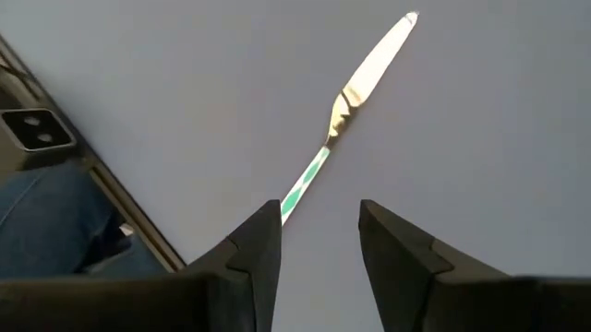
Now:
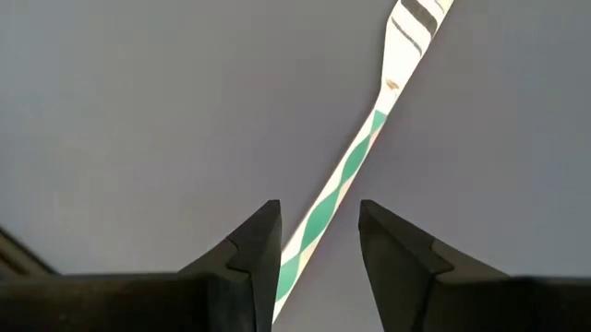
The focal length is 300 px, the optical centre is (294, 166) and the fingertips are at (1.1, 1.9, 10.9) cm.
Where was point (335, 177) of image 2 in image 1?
[299, 181]
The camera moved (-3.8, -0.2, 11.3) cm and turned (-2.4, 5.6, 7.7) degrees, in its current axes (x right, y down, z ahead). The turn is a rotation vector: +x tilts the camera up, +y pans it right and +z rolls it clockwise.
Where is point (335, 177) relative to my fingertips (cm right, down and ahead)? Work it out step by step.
In image 1: (299, 181)
Lens distortion: small
Corrected for the turn = (299, 181) rotated by (2.4, -5.6, -7.7) degrees = (271, 170)
Disparity in x = 271 − 335 = -64 px
Pixels from centre = 271 − 294 = -23 px
Depth = (focal length × move right − pixels from centre × move ahead) ÷ disparity = (300 × (-3.8) − (-23) × 11.3) ÷ (-64) = (-1140 − (-259.9)) ÷ (-64) = -880.1 ÷ (-64) = 13.8 cm
Right of the camera = (x − centre x) × depth ÷ focal length = (335 − 294) × 13.8 ÷ 300 = 1.9 cm
Down from the camera = (y − centre y) × depth ÷ focal length = (177 − 166) × 13.8 ÷ 300 = 0.5 cm
Offset = (right, down, depth) − fingertips = (1.9, 0.5, 13.8) − (1.1, 1.9, 10.9) = (0.8, -1.4, 2.9) cm
Between the fingers? no
